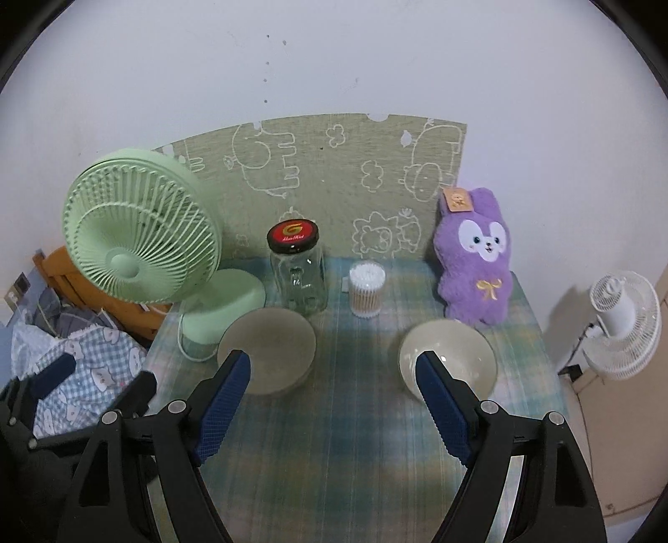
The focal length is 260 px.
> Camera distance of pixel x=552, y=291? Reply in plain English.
It's about 20.0 in away.
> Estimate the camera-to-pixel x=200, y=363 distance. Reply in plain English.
14.1 in or so.
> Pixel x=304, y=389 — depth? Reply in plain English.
12.9 in.
